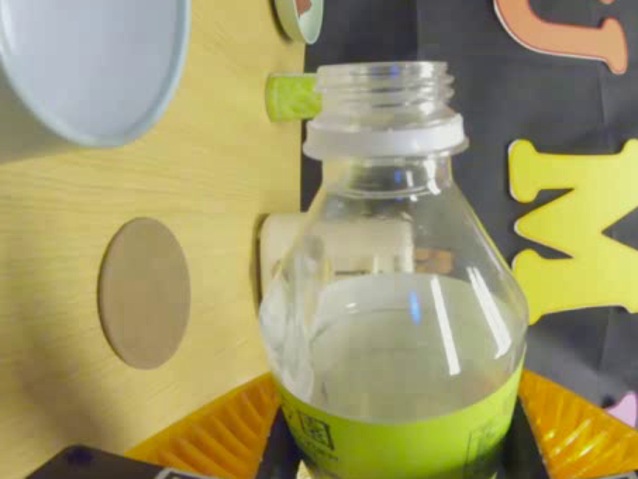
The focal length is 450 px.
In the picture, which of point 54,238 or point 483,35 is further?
point 483,35

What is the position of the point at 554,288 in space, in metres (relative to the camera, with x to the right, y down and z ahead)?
(0.396, 0.106, 0.702)

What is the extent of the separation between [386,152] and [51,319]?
0.185 m

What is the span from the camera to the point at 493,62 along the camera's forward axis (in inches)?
26.70

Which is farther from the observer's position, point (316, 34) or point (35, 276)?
point (316, 34)

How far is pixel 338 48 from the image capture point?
0.705 meters

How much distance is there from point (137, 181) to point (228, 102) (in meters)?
0.179

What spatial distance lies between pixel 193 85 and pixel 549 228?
620mm

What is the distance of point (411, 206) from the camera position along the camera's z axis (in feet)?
0.308

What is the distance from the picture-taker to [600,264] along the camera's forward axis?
2.261 ft

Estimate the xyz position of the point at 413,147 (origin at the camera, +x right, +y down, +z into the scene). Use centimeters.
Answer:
(1.9, -2.1, 8.8)

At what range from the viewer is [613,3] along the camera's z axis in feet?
2.079

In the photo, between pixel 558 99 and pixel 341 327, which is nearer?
pixel 341 327

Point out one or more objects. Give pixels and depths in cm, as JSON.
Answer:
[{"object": "green label", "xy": [403, 476], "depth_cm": 9.8}]

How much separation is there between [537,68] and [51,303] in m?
0.793

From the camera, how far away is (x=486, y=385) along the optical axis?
0.091 meters

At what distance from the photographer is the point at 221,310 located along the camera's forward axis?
383 millimetres

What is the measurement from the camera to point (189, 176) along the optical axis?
1.106ft
